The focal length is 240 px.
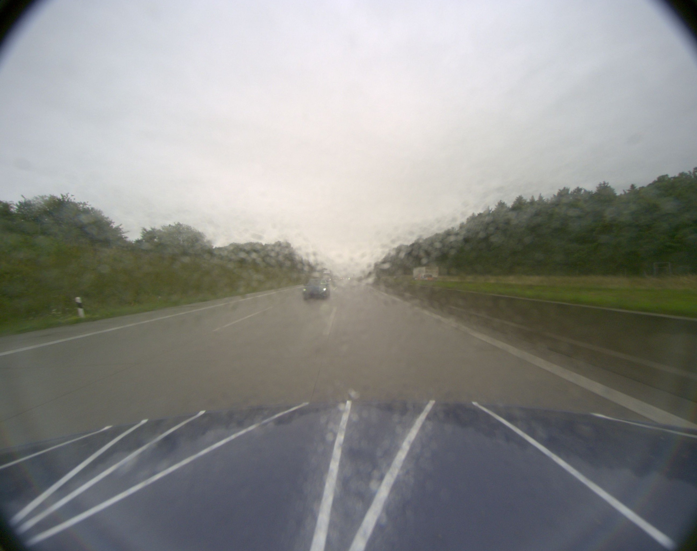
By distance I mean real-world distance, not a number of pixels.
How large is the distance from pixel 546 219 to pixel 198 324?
239 feet

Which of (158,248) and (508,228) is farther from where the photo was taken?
(508,228)

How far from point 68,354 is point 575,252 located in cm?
5713

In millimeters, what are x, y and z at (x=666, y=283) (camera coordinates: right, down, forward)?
(27373, 450, 21164)

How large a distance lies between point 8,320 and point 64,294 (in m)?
4.09

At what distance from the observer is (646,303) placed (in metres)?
5.05

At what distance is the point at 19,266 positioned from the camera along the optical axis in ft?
47.2

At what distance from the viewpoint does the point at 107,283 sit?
57.1 feet

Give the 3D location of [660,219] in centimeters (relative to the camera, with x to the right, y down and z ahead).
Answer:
(3248, -616, 2562)

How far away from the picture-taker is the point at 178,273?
2614 centimetres

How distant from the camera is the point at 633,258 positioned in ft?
87.4

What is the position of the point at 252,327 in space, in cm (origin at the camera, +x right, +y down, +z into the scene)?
(-337, 170, 845)

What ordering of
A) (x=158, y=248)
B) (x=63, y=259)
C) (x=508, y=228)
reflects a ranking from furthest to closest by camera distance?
(x=508, y=228) → (x=158, y=248) → (x=63, y=259)

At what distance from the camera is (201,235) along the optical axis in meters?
41.6

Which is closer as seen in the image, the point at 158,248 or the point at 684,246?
the point at 684,246

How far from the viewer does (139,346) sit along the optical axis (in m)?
6.53

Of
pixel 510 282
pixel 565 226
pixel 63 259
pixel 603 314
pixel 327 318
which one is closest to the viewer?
pixel 603 314

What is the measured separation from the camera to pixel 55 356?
5881 mm

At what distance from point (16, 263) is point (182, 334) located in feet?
53.5

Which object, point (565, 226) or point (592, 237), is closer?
point (592, 237)

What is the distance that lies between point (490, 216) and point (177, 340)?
88.1 meters

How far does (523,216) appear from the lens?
64320 millimetres

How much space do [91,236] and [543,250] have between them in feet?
234
